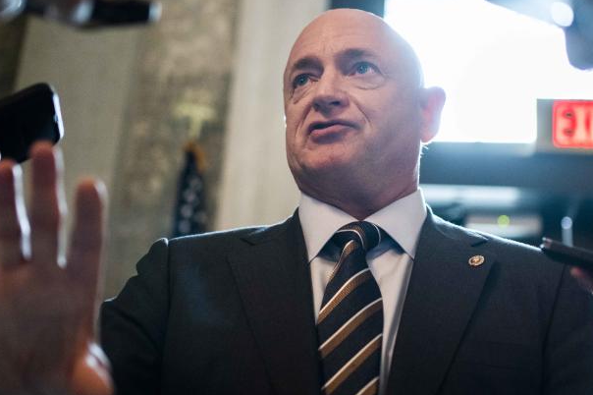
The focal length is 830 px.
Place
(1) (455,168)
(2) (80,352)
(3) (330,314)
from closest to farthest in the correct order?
1. (2) (80,352)
2. (3) (330,314)
3. (1) (455,168)

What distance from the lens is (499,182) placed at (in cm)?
329

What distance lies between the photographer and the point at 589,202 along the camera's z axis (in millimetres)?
3297

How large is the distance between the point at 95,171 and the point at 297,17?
104 centimetres

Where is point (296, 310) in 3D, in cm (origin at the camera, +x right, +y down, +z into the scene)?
(0, 20, 150)

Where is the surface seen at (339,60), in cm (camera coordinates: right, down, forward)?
(10, -31, 191)

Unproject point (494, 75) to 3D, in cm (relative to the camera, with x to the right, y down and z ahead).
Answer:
(82, -51, 344)

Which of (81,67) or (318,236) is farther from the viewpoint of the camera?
(81,67)

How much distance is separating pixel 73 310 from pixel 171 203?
239cm

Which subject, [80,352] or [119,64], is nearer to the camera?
[80,352]

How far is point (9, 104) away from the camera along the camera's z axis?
3.99 feet

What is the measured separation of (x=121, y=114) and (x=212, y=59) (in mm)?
441

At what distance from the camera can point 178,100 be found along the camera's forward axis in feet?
11.4

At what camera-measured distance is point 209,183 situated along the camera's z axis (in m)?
3.32

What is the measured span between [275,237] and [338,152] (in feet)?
0.75

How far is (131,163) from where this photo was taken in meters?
3.42

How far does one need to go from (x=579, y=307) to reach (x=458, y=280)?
234 millimetres

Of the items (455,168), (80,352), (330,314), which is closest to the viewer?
(80,352)

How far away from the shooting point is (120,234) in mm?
3312

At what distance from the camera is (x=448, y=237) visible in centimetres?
169

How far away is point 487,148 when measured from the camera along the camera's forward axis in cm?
335

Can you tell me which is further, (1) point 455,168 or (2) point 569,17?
(1) point 455,168

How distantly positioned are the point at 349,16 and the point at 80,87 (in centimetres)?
185
